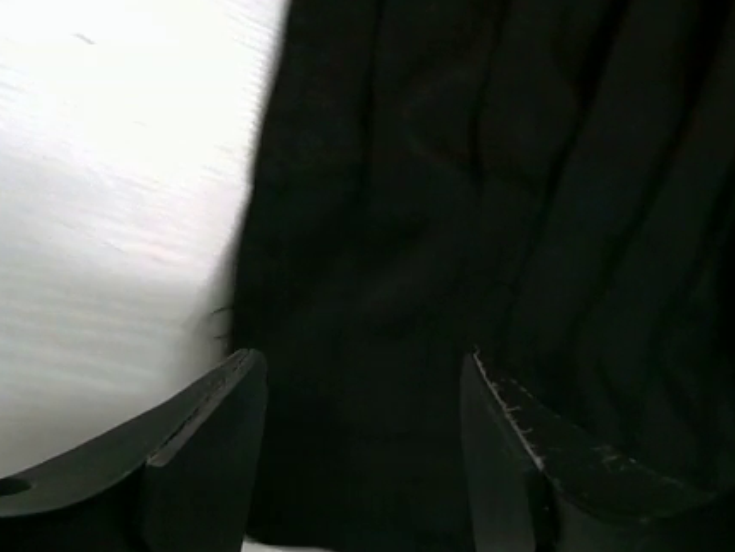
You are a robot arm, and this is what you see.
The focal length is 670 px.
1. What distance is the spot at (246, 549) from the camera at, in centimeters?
About 25.5 cm
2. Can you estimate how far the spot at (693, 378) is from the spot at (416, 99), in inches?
About 8.1 in
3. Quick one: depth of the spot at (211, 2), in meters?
About 0.233 m
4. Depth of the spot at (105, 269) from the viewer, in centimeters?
About 22.3 cm
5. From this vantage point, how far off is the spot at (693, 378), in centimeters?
About 33.6 cm
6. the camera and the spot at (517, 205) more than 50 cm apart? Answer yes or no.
No
